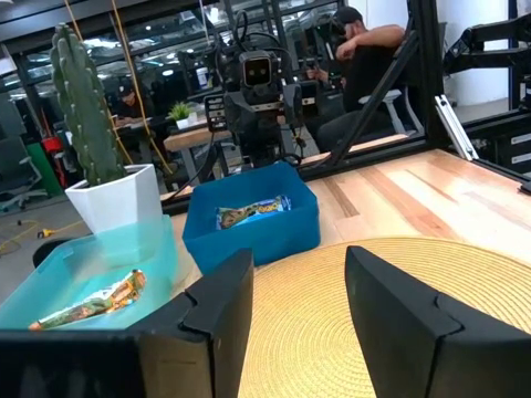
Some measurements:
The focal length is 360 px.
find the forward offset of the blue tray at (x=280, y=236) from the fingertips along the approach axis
About 12.9 in
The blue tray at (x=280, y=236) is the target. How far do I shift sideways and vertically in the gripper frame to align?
Right: 0.1 in, then down: 5.7 in
